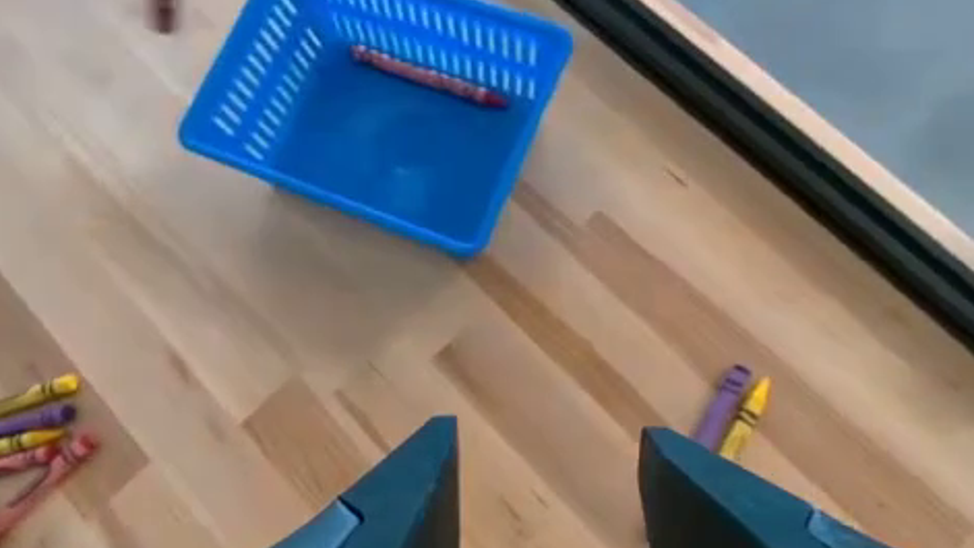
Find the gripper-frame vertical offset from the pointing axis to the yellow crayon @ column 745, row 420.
8.9 cm down

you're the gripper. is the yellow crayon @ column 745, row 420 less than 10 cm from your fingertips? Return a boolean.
False

